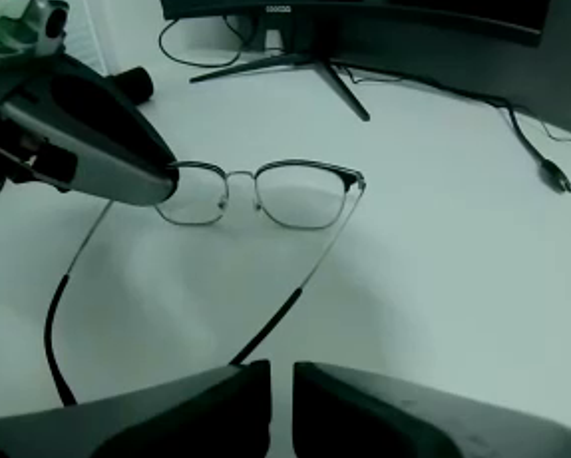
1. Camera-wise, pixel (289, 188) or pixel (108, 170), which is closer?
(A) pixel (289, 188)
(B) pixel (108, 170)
(B)
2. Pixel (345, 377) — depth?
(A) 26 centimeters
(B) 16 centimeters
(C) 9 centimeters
(C)
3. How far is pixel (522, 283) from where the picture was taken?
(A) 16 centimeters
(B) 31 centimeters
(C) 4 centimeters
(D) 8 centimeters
(A)
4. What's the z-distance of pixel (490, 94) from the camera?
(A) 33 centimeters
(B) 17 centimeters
(A)
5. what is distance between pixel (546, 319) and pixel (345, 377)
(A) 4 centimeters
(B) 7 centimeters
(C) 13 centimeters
(C)
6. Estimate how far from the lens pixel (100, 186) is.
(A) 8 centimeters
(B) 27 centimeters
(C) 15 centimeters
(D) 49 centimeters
(C)
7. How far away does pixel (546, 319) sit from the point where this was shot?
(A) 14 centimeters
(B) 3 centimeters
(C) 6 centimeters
(A)
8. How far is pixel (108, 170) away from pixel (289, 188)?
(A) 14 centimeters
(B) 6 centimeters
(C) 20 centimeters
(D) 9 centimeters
(A)
